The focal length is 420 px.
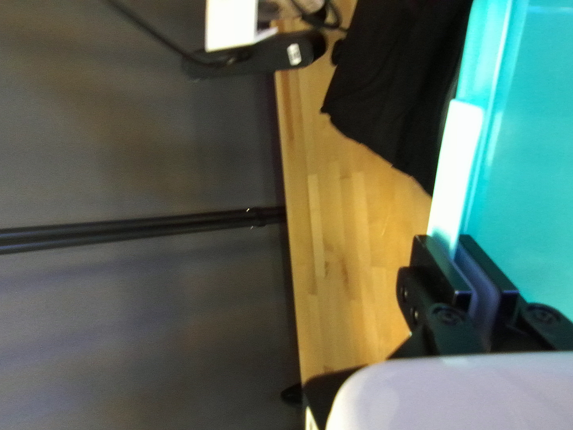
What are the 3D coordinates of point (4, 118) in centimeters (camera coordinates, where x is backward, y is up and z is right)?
(-69.8, 16.2, -47.3)

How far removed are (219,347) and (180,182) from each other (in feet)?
1.208

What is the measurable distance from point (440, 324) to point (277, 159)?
921mm

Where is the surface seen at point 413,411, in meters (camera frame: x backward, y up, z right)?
(-0.069, -0.033, 0.021)

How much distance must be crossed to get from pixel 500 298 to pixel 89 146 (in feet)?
2.613

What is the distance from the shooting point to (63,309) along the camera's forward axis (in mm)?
725

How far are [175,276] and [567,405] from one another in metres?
0.836

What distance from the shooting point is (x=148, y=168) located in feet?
2.751

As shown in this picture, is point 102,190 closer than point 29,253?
No

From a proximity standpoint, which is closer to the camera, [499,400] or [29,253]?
[499,400]

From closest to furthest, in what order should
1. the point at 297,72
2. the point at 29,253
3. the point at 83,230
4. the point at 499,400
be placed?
the point at 499,400 < the point at 29,253 < the point at 83,230 < the point at 297,72

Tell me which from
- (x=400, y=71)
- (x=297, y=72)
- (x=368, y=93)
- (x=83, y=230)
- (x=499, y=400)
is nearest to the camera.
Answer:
(x=499, y=400)

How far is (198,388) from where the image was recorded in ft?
2.867

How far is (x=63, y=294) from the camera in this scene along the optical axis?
28.64 inches

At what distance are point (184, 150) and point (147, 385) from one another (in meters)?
0.479

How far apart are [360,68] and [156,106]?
45.4 cm

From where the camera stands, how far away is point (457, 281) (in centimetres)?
12.2

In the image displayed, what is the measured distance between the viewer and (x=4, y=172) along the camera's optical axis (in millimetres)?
693

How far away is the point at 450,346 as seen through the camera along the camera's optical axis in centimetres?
8.1

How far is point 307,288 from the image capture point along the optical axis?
0.842 meters

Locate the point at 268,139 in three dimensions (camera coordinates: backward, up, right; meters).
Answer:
(-1.005, 0.180, -0.042)

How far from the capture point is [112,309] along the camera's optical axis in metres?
0.775

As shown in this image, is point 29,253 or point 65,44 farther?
point 65,44
